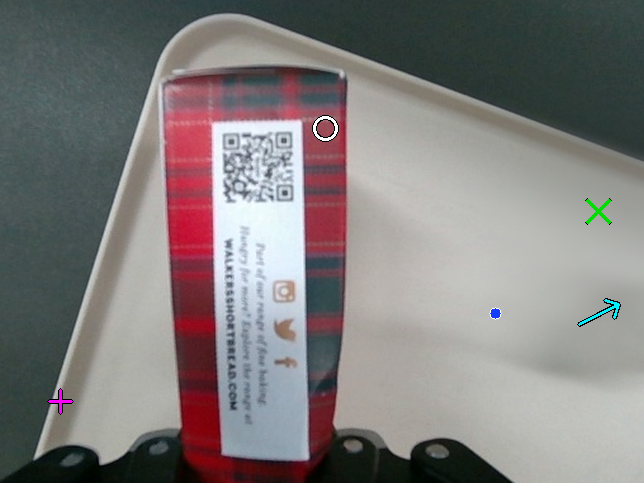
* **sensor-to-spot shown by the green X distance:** 0.26 meters.
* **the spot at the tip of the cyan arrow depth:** 0.26 meters.
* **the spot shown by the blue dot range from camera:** 0.25 meters.
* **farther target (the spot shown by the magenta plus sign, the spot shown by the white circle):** The spot shown by the magenta plus sign.
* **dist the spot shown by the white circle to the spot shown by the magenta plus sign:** 0.19 meters.
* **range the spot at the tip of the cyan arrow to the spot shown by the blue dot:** 0.07 meters.
